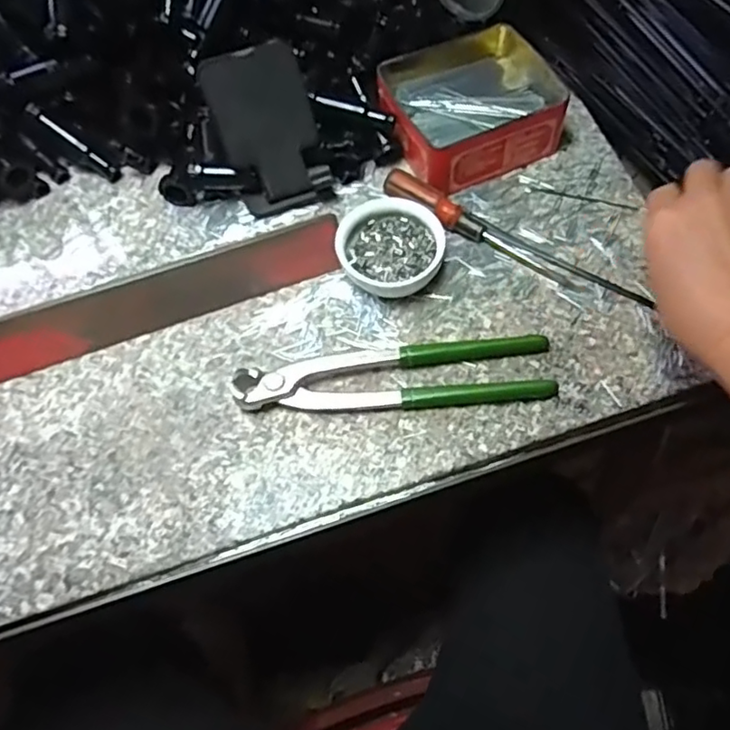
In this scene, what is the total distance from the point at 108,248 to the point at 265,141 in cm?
13.7

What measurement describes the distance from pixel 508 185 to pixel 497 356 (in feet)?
0.50

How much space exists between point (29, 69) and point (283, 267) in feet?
0.75

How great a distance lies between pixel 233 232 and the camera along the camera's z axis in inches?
18.78

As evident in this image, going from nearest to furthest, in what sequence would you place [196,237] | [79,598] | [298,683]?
1. [79,598]
2. [196,237]
3. [298,683]

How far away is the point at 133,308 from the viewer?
1.433 feet

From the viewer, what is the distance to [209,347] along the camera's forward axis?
432 mm

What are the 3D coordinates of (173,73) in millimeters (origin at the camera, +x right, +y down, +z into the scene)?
(-142, -223, 511)

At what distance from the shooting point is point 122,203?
1.642 feet

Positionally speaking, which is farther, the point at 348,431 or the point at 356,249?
the point at 356,249

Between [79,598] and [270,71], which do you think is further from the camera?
[270,71]

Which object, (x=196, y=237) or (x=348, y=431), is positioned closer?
(x=348, y=431)

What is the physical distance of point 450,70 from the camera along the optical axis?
50.8 centimetres

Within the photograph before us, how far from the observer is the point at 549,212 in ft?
1.51

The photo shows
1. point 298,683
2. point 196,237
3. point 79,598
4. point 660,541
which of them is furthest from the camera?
point 298,683

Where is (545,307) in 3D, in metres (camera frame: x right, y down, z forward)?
(0.128, -0.041, 0.422)

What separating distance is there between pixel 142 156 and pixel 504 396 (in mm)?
326

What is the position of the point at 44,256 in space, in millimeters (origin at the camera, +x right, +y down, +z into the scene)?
(-223, -77, 486)

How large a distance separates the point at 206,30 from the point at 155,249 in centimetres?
16.4

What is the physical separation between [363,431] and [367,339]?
6.6 centimetres

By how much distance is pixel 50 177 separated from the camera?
0.51 meters

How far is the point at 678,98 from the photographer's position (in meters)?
0.45

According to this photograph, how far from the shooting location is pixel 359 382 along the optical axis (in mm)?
407
